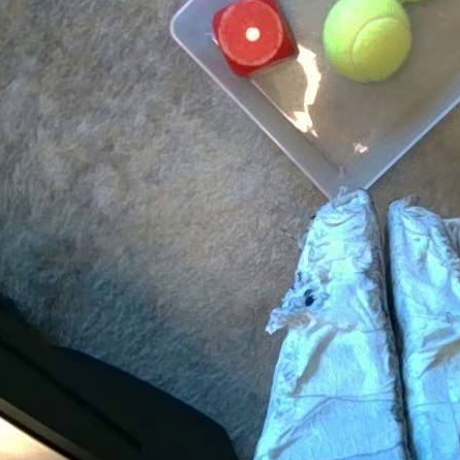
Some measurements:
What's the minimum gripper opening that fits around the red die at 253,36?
5.0 centimetres
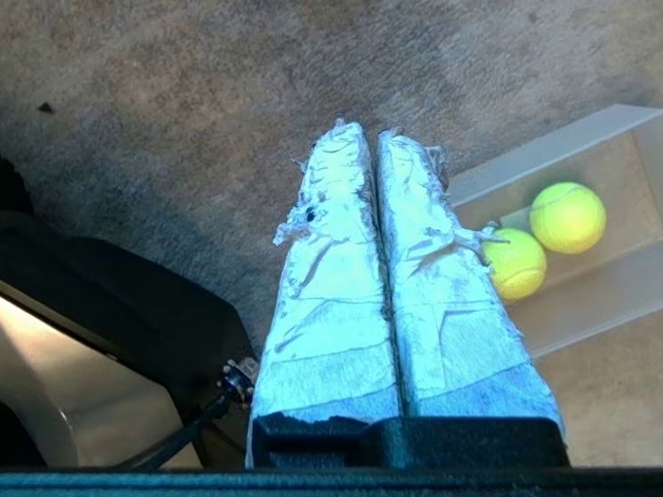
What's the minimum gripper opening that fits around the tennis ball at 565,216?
6.4 centimetres
